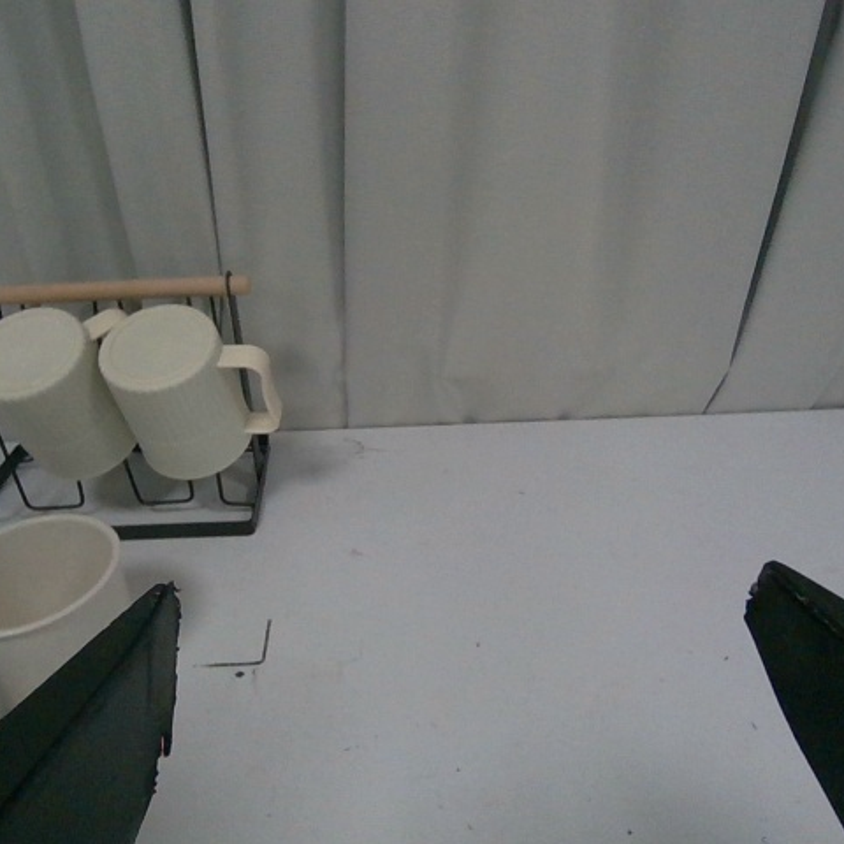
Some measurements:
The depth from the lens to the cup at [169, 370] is 42 cm.
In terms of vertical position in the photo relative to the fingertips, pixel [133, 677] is further down.
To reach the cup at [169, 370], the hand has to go left.
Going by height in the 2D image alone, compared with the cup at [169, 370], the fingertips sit lower.
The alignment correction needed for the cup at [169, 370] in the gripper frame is 13 cm left and 11 cm down.
